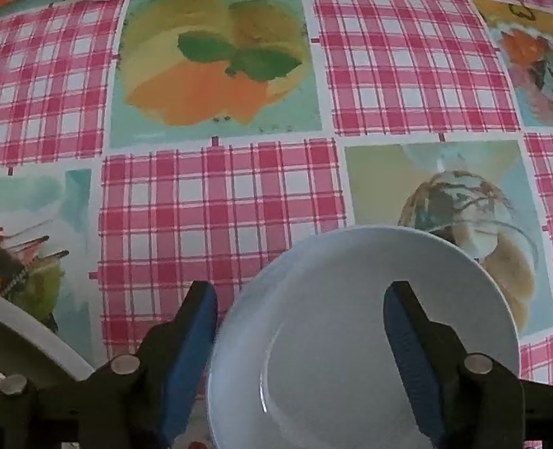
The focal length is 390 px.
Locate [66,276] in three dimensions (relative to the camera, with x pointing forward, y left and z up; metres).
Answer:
(0.173, 0.105, -0.028)

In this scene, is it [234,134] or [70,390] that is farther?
[234,134]

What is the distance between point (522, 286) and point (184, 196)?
0.185 m

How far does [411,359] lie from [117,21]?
0.238 m

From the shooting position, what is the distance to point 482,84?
20.7cm

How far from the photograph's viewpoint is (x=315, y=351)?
0.145 m

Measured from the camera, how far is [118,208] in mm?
182

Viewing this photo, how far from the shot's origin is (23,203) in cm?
18.0

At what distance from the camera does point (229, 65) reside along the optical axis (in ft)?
0.658

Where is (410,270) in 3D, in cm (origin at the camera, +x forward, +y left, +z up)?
(13.8, -5.0, -1.8)

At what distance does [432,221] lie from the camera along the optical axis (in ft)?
0.614

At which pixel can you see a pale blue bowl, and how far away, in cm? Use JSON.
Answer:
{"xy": [363, 364], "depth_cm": 14.5}

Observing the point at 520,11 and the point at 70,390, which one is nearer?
the point at 70,390

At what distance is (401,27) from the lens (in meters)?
0.213

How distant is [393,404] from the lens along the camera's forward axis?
141 millimetres

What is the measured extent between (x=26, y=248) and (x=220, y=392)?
132 mm

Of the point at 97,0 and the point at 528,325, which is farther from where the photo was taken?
the point at 97,0

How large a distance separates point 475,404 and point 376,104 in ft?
0.555
